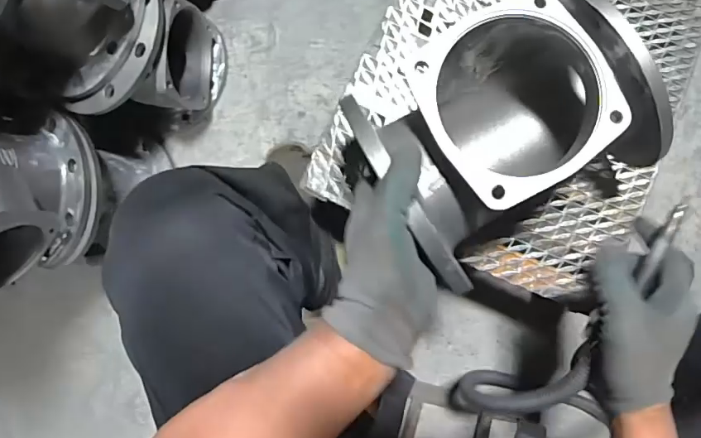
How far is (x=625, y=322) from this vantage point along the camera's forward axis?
333mm

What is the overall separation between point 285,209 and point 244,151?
0.316m

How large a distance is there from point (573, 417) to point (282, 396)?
59.0 centimetres

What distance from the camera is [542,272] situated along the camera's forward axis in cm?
57.7

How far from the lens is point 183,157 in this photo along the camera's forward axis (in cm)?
85.2

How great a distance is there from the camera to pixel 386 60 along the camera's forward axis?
1.930ft

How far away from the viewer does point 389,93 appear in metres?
0.585

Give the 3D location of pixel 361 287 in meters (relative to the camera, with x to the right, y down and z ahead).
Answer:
(0.007, 0.047, 0.349)

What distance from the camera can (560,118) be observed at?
55.8 cm

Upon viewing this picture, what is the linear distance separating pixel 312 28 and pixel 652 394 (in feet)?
2.407

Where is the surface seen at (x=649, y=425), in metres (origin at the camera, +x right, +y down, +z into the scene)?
(0.214, 0.170, 0.319)

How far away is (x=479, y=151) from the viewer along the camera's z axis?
52.0 centimetres

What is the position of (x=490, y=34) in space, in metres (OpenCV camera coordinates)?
(0.120, -0.162, 0.413)

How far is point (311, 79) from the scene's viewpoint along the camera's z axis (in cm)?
81.2

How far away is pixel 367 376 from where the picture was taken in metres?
0.347

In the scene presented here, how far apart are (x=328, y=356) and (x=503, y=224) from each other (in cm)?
31.7

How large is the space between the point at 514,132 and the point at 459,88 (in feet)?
0.284
